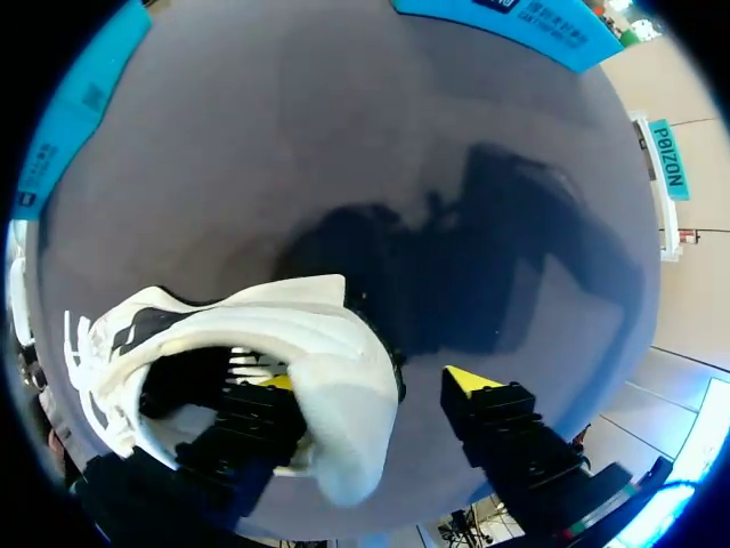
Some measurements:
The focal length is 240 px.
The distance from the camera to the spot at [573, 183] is 19.2 centimetres.
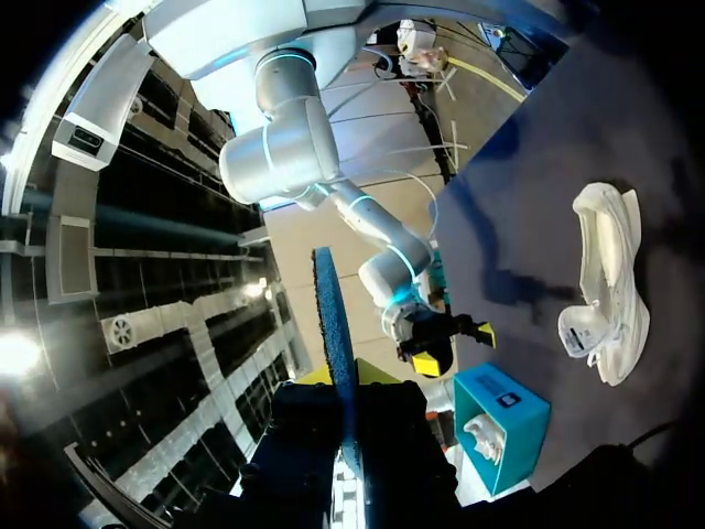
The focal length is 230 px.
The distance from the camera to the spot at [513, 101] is 84.7 centimetres.
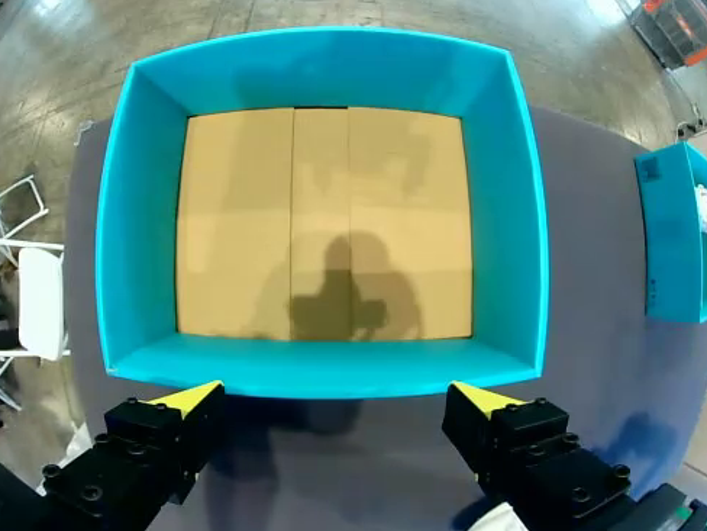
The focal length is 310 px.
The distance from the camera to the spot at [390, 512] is 34.1 centimetres.
